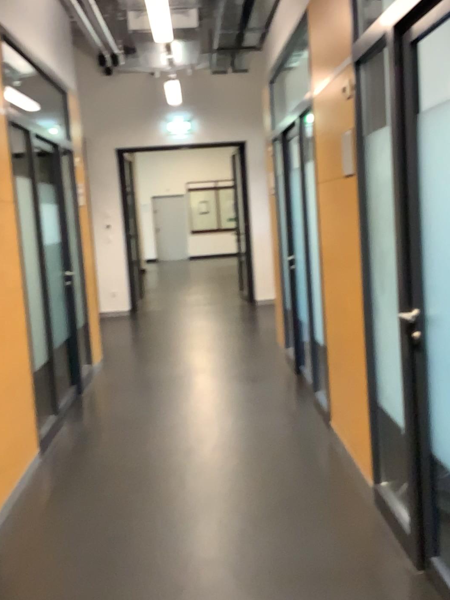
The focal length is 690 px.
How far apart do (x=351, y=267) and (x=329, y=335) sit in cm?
44

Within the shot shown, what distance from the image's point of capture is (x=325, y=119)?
3.28 metres

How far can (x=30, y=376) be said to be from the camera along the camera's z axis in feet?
14.1

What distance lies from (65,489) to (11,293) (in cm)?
111

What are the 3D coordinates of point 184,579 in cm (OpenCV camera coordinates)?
(-16, 110, 276)

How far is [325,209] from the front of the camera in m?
3.38

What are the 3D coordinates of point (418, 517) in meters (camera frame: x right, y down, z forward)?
(0.75, 0.84, 2.66)

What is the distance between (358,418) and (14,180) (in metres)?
2.44

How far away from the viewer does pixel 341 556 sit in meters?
2.83

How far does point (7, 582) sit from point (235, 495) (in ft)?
3.74

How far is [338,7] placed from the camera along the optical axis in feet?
11.6

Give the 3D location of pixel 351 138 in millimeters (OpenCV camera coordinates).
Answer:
(582, -741, 3135)

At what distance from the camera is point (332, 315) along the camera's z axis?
139 inches

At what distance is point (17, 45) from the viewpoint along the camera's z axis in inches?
176

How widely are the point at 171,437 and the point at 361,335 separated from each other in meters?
1.62

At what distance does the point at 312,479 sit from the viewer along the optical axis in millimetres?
3633

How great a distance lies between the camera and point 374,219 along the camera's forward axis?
2999 mm
